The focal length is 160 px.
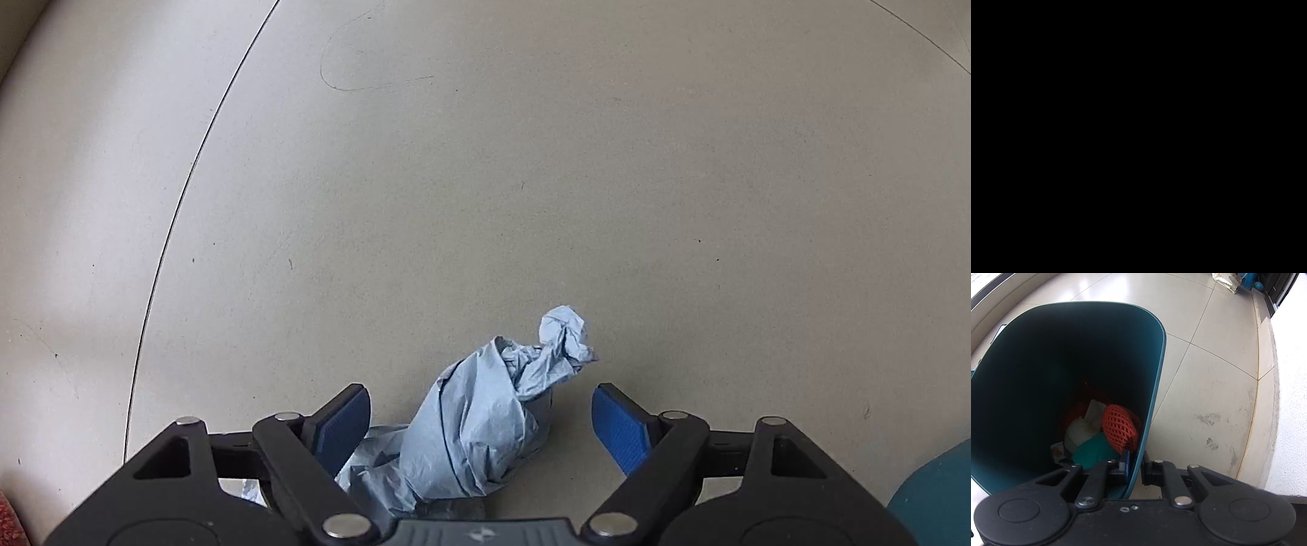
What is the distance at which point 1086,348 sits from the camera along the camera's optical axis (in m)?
0.22

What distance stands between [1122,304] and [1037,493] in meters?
0.17

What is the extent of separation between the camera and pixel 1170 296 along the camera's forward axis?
622 millimetres

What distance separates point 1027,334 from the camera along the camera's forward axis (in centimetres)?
16.9

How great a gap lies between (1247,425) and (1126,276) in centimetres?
93.7

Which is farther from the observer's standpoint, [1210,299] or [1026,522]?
[1210,299]

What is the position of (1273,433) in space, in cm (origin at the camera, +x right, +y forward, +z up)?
(32.7, 29.4, -5.5)

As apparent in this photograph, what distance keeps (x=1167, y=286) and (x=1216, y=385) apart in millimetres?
614

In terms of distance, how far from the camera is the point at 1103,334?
0.612 ft

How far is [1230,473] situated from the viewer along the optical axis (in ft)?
1.16

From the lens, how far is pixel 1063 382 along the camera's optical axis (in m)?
0.26

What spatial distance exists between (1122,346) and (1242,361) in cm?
50.6

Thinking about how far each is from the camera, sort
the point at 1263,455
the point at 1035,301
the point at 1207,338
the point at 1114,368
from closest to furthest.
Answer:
1. the point at 1114,368
2. the point at 1263,455
3. the point at 1207,338
4. the point at 1035,301

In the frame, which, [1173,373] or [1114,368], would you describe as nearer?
[1114,368]

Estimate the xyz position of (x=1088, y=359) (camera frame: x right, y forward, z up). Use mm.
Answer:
(-76, 233, 78)

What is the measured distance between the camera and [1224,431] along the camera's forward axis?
394 mm

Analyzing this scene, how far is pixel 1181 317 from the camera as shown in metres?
0.56

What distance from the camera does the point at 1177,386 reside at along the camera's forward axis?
1.441 ft

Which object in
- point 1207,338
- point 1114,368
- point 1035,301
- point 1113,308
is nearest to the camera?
point 1113,308

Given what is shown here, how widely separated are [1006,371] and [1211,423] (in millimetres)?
450

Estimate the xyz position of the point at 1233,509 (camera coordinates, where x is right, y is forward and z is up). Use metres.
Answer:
(0.036, 0.046, -0.037)

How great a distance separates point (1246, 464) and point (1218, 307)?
71.2cm

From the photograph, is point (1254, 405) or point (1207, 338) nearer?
point (1254, 405)
